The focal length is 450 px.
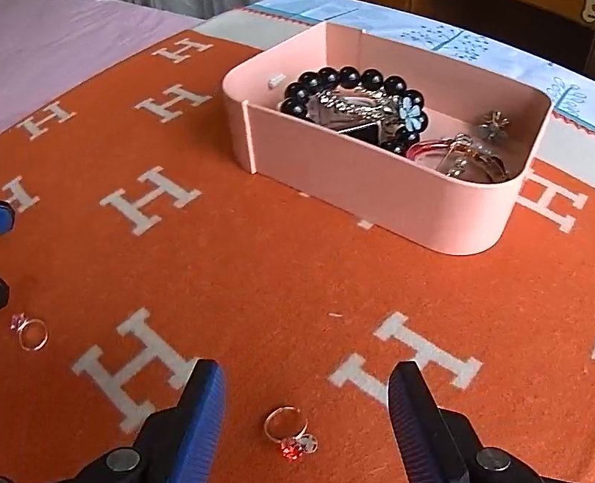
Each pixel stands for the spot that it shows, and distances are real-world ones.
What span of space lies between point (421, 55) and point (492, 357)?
0.684 ft

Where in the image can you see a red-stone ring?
(290,432)

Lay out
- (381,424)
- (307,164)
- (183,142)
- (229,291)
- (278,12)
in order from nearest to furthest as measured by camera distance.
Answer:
(381,424)
(229,291)
(307,164)
(183,142)
(278,12)

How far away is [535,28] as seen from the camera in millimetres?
1022

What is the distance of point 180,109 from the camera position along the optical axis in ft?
1.06

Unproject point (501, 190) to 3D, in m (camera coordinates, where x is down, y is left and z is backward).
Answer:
(-0.023, -0.090, -0.184)

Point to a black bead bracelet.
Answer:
(346, 79)

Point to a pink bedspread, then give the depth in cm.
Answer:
(7, 68), 78.5 cm

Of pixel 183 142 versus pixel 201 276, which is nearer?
pixel 201 276

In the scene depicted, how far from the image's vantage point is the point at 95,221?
0.807 feet

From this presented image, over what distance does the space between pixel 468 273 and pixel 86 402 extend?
187 millimetres

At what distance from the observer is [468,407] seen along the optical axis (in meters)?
0.16

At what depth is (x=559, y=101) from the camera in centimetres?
33.2

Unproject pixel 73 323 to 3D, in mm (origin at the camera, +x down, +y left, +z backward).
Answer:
(39, 110, -198)

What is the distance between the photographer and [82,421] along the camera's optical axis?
16.4 centimetres

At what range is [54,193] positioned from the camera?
268 mm

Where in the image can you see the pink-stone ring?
(31, 333)

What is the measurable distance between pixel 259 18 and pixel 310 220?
327mm

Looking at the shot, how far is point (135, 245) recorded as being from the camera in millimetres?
231

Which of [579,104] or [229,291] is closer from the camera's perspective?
[229,291]

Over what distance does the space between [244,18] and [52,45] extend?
2.106 feet
